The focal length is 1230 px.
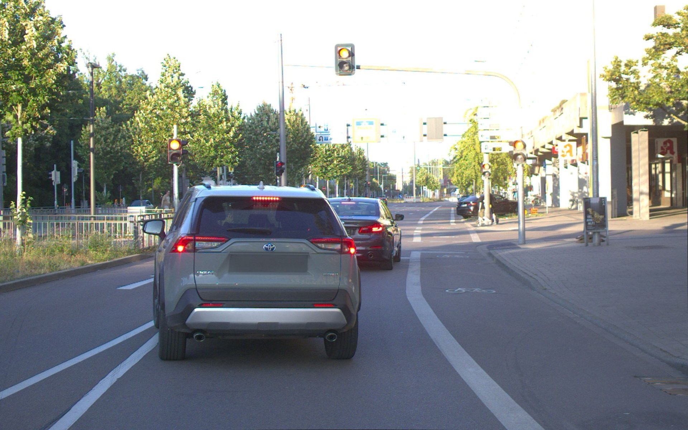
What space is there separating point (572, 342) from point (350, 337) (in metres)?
3.78

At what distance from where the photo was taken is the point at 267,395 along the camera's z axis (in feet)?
31.8

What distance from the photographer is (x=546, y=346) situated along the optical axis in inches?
519

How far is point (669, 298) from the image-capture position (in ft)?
57.0

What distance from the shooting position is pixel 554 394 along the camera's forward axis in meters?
10.0

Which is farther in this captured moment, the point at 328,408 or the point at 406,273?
the point at 406,273

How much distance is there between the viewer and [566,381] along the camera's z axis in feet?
35.4

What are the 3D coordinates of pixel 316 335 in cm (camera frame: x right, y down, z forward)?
(-22, 107, 1061)

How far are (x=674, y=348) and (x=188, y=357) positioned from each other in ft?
16.8

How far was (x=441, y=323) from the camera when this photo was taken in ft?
50.5

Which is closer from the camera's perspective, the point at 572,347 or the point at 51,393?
the point at 51,393

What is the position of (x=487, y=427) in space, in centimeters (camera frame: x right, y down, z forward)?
(101, 149, 851)

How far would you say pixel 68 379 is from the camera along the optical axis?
10.4 meters

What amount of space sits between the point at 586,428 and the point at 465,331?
5.97 metres

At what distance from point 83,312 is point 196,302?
6.20 m

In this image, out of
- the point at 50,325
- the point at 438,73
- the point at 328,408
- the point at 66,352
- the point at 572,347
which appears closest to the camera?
the point at 328,408

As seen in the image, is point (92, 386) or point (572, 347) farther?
point (572, 347)

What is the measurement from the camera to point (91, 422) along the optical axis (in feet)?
27.6

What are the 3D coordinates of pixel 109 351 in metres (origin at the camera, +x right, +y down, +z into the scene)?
(-2.34, 1.41, 12.36)

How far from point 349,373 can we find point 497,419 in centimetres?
246

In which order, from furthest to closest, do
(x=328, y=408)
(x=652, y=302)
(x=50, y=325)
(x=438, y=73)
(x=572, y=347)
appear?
(x=438, y=73) → (x=652, y=302) → (x=50, y=325) → (x=572, y=347) → (x=328, y=408)

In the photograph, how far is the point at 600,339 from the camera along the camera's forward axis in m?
13.8

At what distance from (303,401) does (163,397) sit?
3.58 ft
